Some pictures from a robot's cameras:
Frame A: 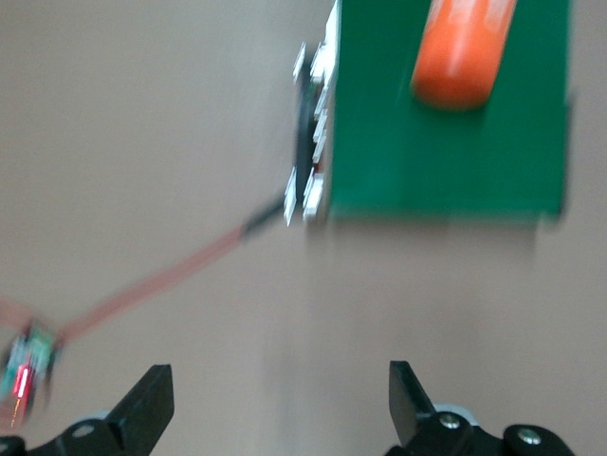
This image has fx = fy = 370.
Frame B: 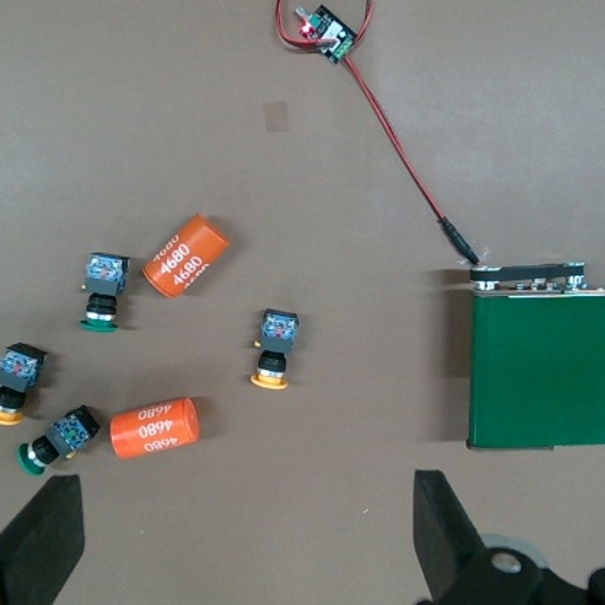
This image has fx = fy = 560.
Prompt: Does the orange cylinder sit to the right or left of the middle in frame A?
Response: Right.

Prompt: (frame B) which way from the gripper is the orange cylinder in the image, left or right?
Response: Left.

